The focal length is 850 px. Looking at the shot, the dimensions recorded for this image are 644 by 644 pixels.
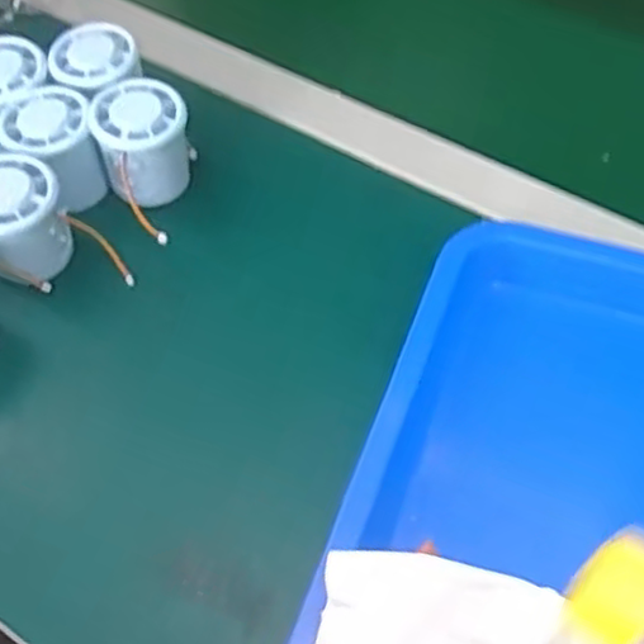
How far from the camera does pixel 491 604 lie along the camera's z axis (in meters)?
0.299

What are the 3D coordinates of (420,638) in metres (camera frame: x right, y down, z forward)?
(0.034, 0.111, 0.289)

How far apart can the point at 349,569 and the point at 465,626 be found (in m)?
0.046

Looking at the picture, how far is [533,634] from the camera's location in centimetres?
29.7

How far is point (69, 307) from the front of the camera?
52.8 centimetres

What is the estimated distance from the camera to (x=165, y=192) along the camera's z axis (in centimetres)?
55.1

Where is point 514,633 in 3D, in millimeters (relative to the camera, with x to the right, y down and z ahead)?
(69, 112, 297)

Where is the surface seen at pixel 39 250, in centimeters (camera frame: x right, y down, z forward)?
(-16.5, -4.1, 51.3)

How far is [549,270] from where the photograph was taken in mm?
491

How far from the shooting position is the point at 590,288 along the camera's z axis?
492 mm

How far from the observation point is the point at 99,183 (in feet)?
1.836

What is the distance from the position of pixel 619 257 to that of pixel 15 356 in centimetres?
36.1

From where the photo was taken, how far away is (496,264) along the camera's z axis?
19.06 inches

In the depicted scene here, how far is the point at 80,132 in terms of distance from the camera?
0.532 m
